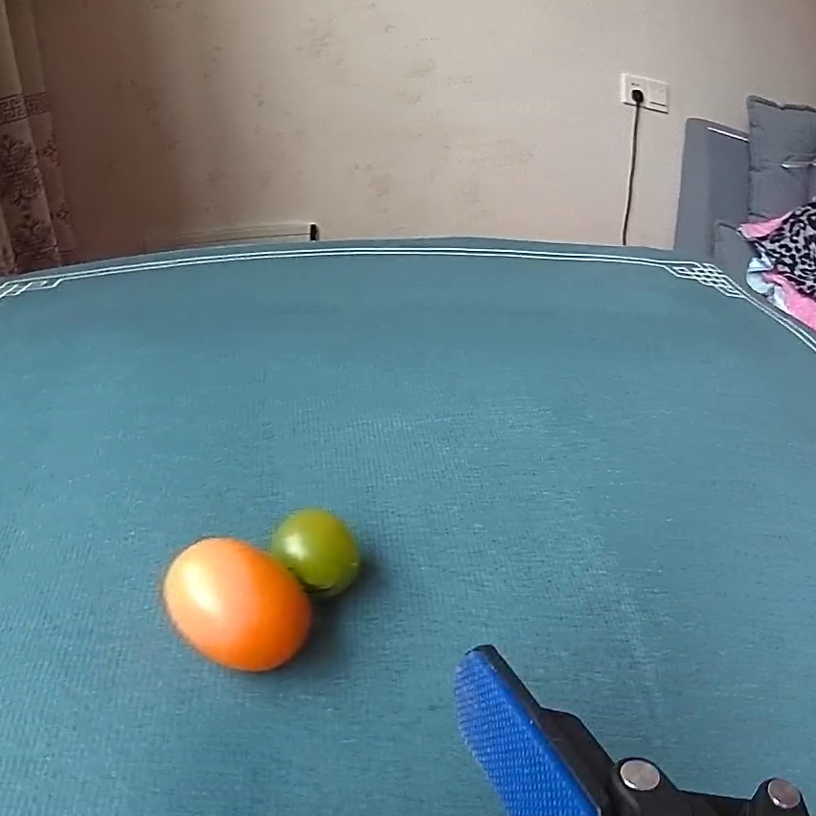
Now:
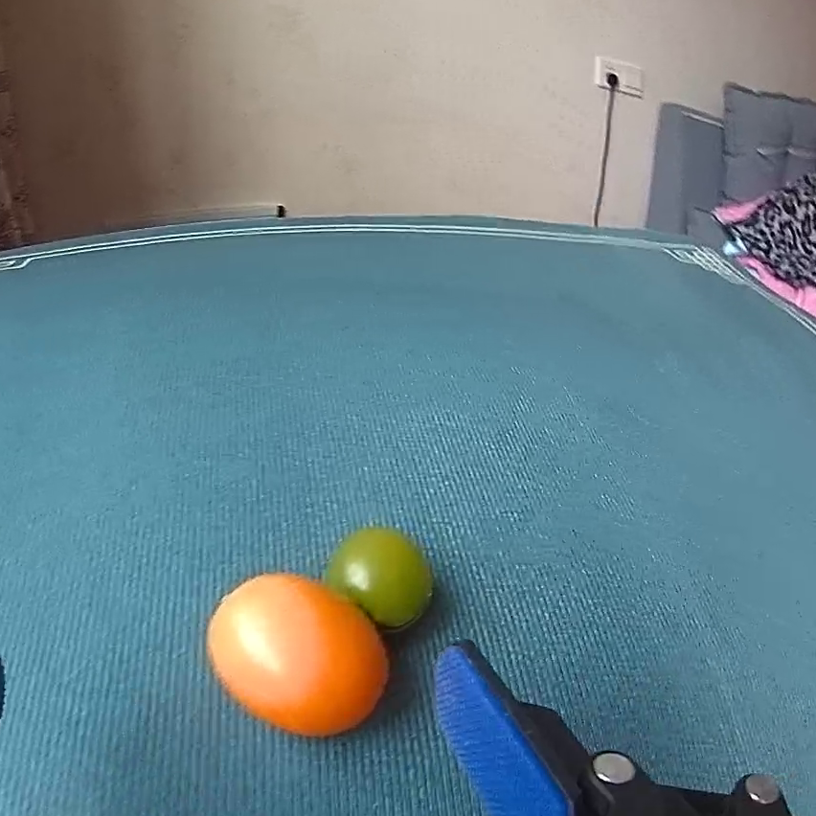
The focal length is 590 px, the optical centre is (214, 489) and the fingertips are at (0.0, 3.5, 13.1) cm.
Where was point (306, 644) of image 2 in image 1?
[237, 591]
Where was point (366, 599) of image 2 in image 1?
[299, 565]
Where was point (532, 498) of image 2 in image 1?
[477, 493]
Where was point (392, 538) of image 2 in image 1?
[326, 516]
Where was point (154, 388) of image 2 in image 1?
[156, 396]
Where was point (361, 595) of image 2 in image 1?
[296, 562]
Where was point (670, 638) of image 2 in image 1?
[594, 619]
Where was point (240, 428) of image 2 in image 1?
[226, 429]
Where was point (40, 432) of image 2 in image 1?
[55, 433]
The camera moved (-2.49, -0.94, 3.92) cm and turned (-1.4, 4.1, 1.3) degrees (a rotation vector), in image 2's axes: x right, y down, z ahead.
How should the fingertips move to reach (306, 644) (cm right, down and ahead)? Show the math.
In image 1: (237, 591)
Lens distortion: small
With the camera's turn undone = (237, 591) rotated by (1.4, -4.1, -1.3) degrees = (197, 576)
Disparity in x = 197 - 306 = -109 px
Pixels from centre = 197 - 214 = -17 px
Depth = (focal length * move right - pixels from centre * move ahead) / disparity = (590 * (-2.49) - (-17) * 3.92) / (-109) = (-1469.1 - (-66.64)) / (-109) = -1402.46 / (-109) = 12.9 cm
Right of the camera = (x - centre x) * depth / focal length = (306 - 214) * 12.9 / 590 = 2.0 cm
Down from the camera = (y - centre y) * depth / focal length = (644 - 489) * 12.9 / 590 = 3.4 cm
From the fingertips = (right, down, depth) - fingertips = (2.0, 3.4, 12.9) - (0.0, 3.5, 13.1) = (2.0, -0.1, -0.2) cm
Between the fingers? maybe
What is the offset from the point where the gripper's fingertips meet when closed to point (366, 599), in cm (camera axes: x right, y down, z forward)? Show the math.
In image 1: (299, 565)
Lens distortion: small
With the camera's turn undone = (299, 565) rotated by (1.4, -4.1, -1.3) degrees = (258, 548)
Disparity in x = 258 - 366 = -108 px
Pixels from centre = 258 - 214 = 44 px
Depth = (focal length * move right - pixels from centre * move ahead) / disparity = (590 * (-2.49) - 44 * 3.92) / (-108) = (-1469.1 - 172.48) / (-108) = -1641.58 / (-108) = 15.2 cm
Right of the camera = (x - centre x) * depth / focal length = (366 - 214) * 15.2 / 590 = 3.9 cm
Down from the camera = (y - centre y) * depth / focal length = (599 - 489) * 15.2 / 590 = 2.8 cm
From the fingertips = (right, down, depth) - fingertips = (3.9, 2.8, 15.2) - (0.0, 3.5, 13.1) = (3.9, -0.7, 2.1) cm
Between the fingers? no
